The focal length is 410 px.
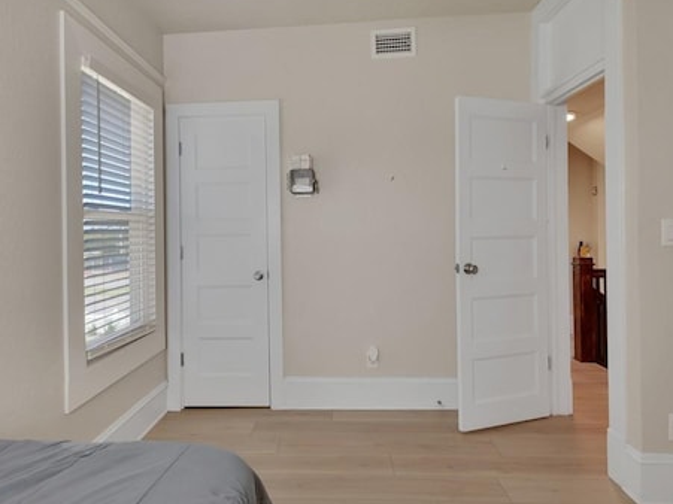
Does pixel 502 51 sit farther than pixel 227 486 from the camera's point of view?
Yes

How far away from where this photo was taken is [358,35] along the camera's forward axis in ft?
9.58

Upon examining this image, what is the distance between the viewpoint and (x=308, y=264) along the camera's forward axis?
2.98 metres

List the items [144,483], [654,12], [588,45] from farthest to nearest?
[588,45] → [654,12] → [144,483]

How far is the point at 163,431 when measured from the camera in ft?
8.65

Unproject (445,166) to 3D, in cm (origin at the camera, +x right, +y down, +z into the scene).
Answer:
(76, -60, 294)

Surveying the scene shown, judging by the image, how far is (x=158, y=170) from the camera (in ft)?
9.40

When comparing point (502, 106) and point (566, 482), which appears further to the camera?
point (502, 106)

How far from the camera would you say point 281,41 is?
294 centimetres

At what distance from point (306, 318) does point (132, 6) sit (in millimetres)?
2308

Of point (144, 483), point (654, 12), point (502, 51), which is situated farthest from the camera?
point (502, 51)

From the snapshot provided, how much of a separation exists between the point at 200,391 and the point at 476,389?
6.22 ft

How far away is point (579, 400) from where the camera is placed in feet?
10.3

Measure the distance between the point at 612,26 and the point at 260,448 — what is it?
288cm

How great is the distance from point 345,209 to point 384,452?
157cm

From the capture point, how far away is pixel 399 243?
9.71 ft

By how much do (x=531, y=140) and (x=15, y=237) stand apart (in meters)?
2.91

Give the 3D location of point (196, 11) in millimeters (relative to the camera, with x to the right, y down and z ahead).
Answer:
(-928, -1586, 2692)

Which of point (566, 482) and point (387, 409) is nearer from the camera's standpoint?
point (566, 482)

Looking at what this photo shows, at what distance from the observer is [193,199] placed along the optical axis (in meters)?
2.95

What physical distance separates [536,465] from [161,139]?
10.1 ft

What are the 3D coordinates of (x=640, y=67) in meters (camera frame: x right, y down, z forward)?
(1.37, -0.83, 1.93)

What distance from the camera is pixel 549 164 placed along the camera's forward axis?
9.28ft
